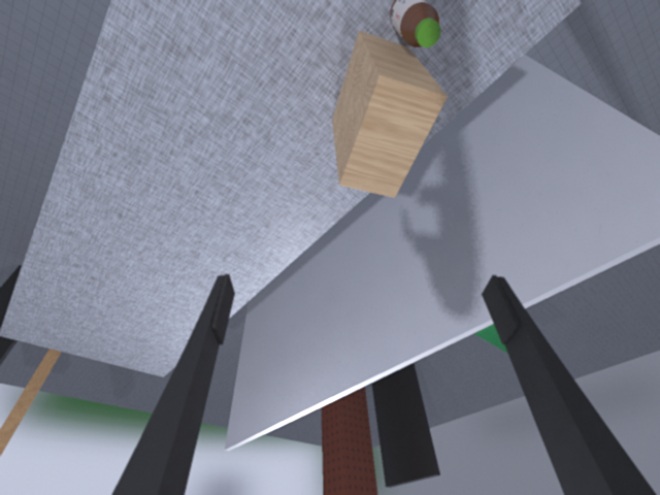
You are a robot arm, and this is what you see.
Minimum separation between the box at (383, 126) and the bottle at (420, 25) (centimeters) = 1.7
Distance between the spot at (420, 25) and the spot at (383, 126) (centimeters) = 13.5
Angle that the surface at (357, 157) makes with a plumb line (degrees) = 89
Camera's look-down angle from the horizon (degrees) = 45
